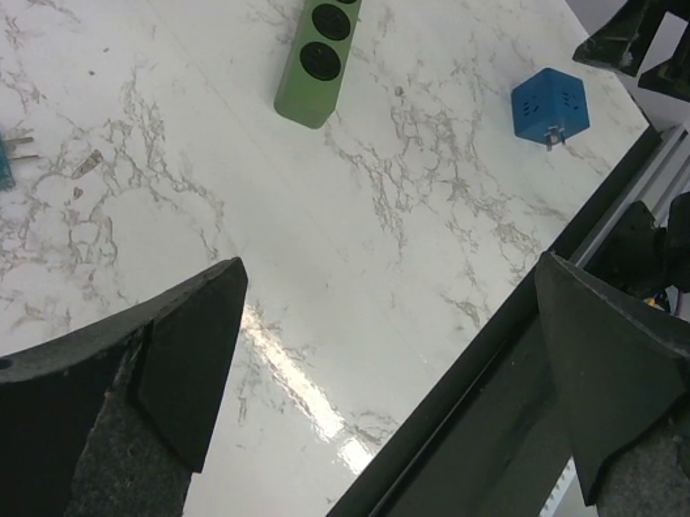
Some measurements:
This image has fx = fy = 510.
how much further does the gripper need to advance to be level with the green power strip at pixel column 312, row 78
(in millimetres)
275mm.
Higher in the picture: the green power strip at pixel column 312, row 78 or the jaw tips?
The green power strip at pixel column 312, row 78.
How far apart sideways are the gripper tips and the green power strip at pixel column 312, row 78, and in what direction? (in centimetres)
Left 6.6cm.
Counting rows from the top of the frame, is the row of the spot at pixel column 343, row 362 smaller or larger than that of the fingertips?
Larger.
